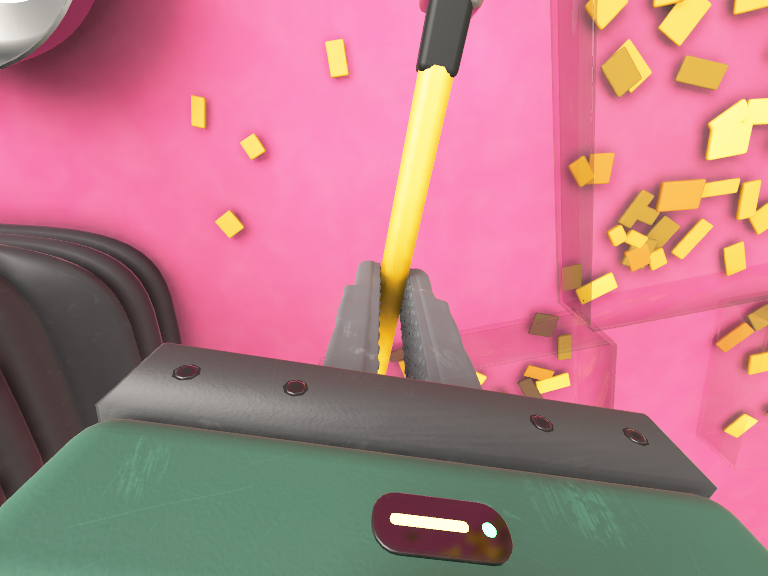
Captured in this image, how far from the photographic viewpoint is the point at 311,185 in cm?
41.6

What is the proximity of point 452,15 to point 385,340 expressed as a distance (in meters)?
0.141

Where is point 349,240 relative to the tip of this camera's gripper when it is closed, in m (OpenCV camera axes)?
(-0.048, -0.060, 0.258)

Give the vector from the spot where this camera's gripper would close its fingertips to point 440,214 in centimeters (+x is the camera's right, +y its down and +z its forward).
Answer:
(6.8, -9.1, 24.5)

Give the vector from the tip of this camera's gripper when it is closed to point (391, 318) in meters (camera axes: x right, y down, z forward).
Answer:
(0.001, 0.017, -0.009)

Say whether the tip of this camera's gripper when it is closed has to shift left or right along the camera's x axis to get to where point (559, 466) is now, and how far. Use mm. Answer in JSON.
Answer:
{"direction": "right", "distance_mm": 28}

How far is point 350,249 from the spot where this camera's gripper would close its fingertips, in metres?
0.271

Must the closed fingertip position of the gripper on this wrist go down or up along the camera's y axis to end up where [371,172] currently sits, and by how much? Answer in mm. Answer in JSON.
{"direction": "up", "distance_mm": 137}

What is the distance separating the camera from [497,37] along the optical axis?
35.8 centimetres

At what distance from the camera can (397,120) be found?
389 millimetres

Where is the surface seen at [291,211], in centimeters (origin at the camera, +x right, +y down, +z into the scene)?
(-11.6, -9.6, 42.9)

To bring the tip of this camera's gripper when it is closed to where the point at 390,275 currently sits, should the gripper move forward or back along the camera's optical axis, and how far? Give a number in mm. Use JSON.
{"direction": "back", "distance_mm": 20}

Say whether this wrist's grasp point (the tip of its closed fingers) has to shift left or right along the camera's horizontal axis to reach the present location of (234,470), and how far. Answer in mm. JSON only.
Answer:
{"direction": "left", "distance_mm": 24}

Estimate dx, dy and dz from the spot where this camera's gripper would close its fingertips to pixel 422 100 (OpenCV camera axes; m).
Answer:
(0.012, -0.072, -0.052)

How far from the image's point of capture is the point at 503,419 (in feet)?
0.228

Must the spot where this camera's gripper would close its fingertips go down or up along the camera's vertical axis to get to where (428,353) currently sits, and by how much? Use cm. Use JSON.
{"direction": "down", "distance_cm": 2.2}

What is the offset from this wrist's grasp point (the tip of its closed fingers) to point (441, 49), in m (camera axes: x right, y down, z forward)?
(0.018, -0.086, -0.060)

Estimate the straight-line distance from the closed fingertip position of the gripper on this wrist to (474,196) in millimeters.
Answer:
283
